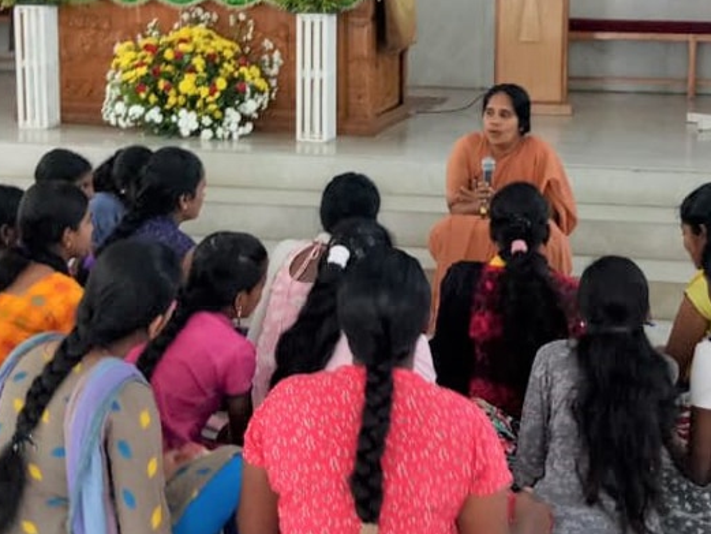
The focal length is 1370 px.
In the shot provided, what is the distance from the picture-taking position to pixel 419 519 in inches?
98.5

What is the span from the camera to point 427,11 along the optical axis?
1109cm

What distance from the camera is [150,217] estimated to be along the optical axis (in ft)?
14.0

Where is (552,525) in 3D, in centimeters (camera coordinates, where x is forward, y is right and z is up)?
(323, 46, -60)

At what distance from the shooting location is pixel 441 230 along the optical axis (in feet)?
15.5

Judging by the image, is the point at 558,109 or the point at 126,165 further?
the point at 558,109

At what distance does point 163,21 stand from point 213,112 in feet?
2.69

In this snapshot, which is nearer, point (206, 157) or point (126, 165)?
point (126, 165)

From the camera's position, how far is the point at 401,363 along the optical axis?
2.50m

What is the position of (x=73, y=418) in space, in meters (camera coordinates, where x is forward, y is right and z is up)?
(2.70, -0.56, -0.30)

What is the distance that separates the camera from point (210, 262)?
11.0 feet

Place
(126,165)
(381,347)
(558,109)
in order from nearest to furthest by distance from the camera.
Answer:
1. (381,347)
2. (126,165)
3. (558,109)

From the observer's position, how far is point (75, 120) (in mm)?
8168

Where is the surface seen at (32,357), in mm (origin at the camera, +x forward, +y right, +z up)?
(2899, -691, -193)

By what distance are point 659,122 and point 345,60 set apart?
2.23m

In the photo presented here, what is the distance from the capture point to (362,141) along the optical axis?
7.65m

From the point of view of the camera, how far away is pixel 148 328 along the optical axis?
111 inches

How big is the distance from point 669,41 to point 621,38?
51 cm

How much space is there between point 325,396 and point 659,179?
4.49 meters

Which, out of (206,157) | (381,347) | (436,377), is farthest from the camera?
(206,157)

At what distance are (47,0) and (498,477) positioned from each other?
6.04 metres

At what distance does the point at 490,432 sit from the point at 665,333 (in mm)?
3358

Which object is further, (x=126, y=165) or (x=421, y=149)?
(x=421, y=149)
